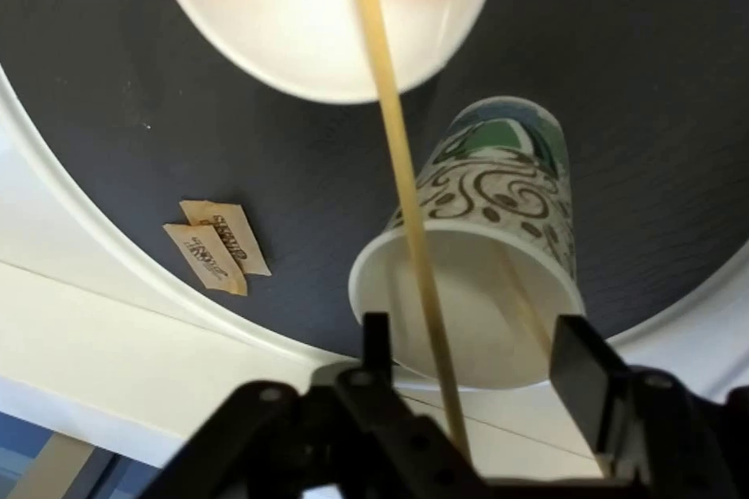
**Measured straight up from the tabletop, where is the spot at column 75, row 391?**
About 7.0 cm

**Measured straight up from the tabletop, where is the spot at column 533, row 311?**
About 9.6 cm

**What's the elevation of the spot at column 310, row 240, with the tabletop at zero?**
About 0.0 cm

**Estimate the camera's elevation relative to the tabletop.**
About 25.6 cm

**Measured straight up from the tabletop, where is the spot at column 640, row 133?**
About 0.0 cm

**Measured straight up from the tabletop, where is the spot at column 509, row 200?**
About 8.8 cm

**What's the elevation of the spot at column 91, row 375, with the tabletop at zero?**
About 5.3 cm

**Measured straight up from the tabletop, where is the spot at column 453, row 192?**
About 8.9 cm

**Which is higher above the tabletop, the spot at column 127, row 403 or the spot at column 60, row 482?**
The spot at column 60, row 482

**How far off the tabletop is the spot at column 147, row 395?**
About 5.3 cm

